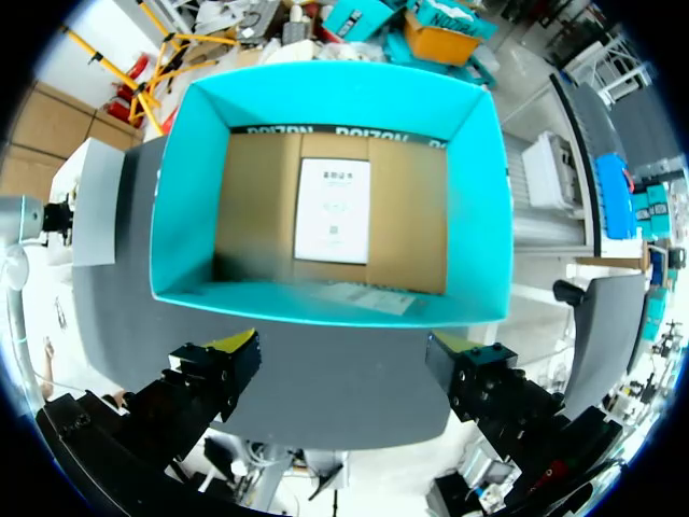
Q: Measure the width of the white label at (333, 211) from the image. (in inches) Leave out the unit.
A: 4.4
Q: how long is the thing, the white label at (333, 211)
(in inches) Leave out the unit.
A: 6.4
